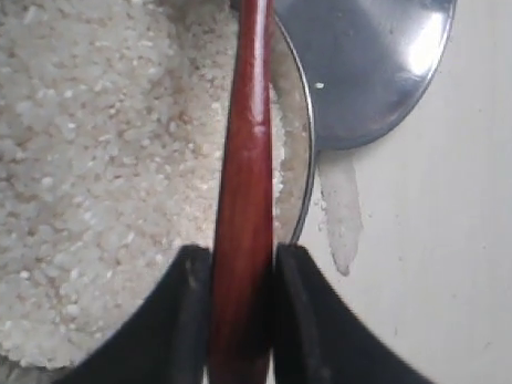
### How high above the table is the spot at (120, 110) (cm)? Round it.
It's 6 cm up.

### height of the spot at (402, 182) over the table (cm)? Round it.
It's 0 cm up.

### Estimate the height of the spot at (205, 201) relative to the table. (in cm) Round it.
It's 5 cm up.

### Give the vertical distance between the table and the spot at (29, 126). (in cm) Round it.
Its height is 6 cm.

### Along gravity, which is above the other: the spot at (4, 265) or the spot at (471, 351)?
The spot at (4, 265) is higher.

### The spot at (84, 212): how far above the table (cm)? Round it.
Its height is 6 cm.

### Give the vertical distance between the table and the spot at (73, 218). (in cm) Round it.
It's 6 cm up.

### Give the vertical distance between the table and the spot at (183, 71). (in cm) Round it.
Its height is 5 cm.

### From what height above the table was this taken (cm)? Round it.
The camera is at 21 cm.

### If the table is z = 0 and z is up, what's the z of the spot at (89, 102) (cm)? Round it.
Its height is 6 cm.

